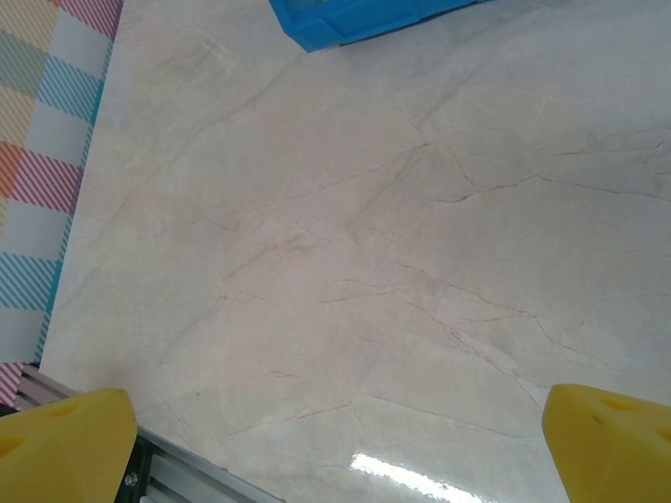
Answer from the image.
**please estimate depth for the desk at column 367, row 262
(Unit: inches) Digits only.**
12.4

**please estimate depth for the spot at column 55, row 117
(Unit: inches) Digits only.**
28.0

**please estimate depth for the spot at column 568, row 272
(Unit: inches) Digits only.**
9.1

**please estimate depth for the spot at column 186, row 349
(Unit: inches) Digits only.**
16.8

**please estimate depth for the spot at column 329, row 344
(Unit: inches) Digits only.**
12.6

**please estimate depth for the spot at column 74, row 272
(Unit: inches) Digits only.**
24.9

